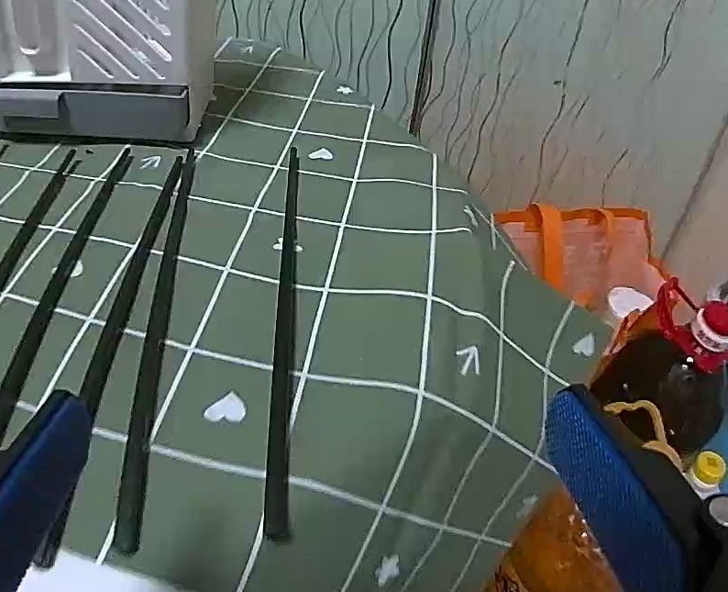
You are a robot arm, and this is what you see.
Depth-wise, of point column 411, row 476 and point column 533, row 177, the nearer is point column 411, row 476.
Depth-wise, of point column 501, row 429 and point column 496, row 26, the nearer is point column 501, row 429.
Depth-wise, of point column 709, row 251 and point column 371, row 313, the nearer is point column 371, row 313.
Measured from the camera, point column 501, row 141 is 724 millimetres away.
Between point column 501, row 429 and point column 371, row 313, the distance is 84 millimetres.
